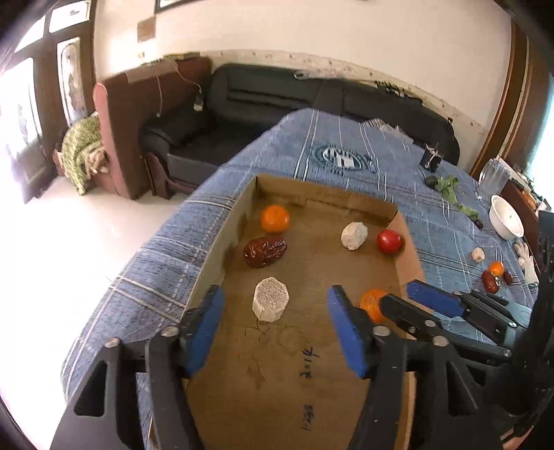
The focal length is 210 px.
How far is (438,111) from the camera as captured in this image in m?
1.01

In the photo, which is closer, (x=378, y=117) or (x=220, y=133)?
(x=378, y=117)

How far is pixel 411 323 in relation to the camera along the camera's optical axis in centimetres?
10.3

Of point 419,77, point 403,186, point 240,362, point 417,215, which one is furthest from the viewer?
point 419,77

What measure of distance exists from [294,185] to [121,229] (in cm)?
136.0

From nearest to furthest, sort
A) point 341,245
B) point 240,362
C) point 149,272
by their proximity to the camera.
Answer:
point 240,362 → point 149,272 → point 341,245

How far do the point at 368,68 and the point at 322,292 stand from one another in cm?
158.3

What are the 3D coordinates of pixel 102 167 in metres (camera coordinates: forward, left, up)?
(1.087, 1.238, 0.468)

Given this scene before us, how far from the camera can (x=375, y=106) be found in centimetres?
104.4

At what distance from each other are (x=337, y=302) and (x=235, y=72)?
1628 millimetres

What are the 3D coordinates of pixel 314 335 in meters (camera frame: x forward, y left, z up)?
(0.165, -0.032, -0.088)

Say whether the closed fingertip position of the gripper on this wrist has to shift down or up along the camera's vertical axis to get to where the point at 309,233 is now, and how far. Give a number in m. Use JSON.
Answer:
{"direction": "up", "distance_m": 0.034}

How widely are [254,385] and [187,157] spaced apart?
114.9 centimetres

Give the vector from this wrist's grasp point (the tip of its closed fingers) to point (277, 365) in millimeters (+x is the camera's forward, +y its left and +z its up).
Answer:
(14, -2, -69)

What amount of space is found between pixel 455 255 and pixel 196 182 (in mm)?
1207

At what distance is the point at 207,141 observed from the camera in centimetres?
115.1

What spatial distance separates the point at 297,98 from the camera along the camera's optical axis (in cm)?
115.6

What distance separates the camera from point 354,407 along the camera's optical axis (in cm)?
11.9

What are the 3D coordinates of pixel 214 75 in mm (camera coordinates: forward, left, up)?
(1218, 458, 1170)

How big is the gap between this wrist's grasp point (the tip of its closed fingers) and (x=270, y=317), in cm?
4.8

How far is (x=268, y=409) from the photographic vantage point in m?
0.12

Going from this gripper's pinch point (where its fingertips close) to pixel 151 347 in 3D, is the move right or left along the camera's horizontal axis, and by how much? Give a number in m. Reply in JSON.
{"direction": "left", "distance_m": 0.044}

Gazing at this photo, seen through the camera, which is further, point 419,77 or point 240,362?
point 419,77

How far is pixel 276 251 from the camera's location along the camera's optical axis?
20.9 cm

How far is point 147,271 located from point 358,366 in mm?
202

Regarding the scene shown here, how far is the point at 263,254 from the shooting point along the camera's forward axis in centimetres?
20.1

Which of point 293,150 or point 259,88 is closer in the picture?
point 293,150
